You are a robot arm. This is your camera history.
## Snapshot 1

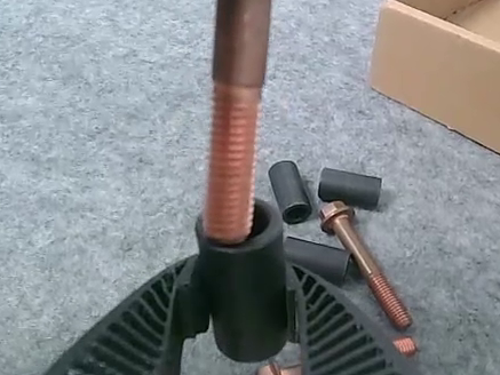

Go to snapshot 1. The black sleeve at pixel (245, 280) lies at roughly 12 centimetres from the camera.
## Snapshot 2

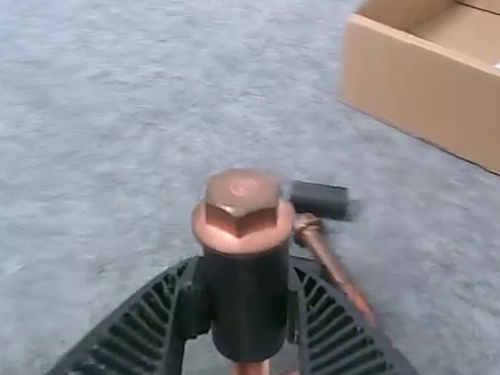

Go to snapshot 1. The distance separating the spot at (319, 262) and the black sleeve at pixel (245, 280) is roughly 14 centimetres.
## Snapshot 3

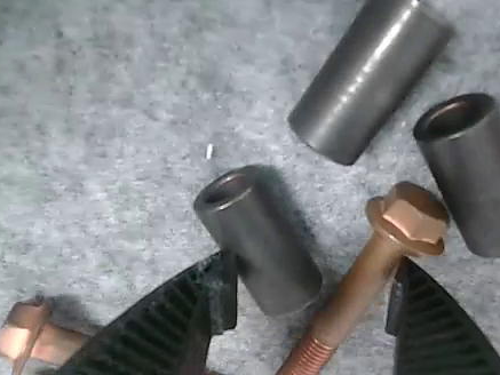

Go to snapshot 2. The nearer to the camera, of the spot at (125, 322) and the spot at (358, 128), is the spot at (125, 322).
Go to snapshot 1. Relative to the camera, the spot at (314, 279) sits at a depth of 12 centimetres.
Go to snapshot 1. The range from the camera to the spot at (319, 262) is 26 centimetres.
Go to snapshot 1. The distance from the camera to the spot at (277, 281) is 12 centimetres.
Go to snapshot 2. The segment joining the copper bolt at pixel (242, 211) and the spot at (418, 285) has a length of 19 centimetres.
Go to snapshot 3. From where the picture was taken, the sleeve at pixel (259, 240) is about 12 centimetres away.
